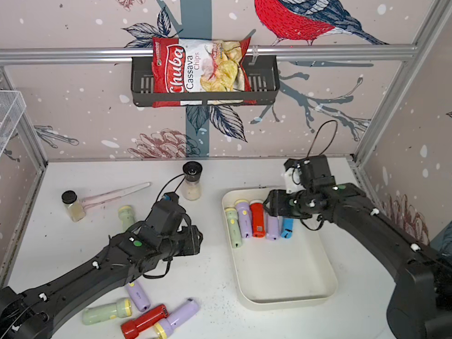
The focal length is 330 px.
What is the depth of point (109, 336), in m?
0.84
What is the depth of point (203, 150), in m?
1.25
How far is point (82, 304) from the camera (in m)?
0.51
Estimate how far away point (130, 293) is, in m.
0.89
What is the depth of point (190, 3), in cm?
88.5
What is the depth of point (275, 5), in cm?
88.6
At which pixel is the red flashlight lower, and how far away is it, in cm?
(131, 329), 81.3 cm
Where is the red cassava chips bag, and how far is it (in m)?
(179, 64), 0.886 m
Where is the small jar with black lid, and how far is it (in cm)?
(77, 213), 104.6 cm
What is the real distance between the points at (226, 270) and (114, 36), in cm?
72.9
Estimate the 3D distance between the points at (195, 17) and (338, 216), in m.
0.65
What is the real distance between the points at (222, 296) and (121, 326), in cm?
27.5
